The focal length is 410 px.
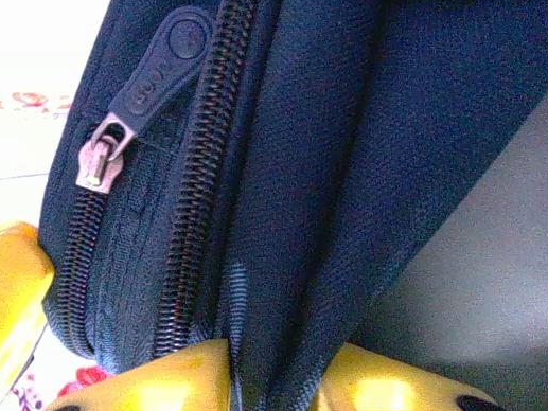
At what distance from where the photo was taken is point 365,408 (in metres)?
0.07

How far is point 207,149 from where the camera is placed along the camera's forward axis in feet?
0.27

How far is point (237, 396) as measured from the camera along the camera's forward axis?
0.264 feet

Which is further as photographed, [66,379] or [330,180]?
[66,379]

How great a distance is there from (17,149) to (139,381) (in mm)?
726

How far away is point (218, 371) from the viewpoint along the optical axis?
0.07m

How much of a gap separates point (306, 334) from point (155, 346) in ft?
0.12

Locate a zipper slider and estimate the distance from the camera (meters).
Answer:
(102,162), 0.103 meters

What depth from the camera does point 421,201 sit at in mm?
73

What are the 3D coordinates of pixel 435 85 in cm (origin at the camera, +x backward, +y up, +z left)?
(-7.4, 2.1, -2.9)

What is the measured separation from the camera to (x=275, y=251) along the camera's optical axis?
7.6 centimetres

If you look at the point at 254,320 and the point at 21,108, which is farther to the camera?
the point at 21,108

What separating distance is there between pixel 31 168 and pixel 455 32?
813 millimetres

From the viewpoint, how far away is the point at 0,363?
9.6 cm

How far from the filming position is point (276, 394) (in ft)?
0.25

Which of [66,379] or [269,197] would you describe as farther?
[66,379]

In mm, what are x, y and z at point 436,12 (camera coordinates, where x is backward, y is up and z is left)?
(-75, 35, -30)

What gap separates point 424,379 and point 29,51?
0.56 metres
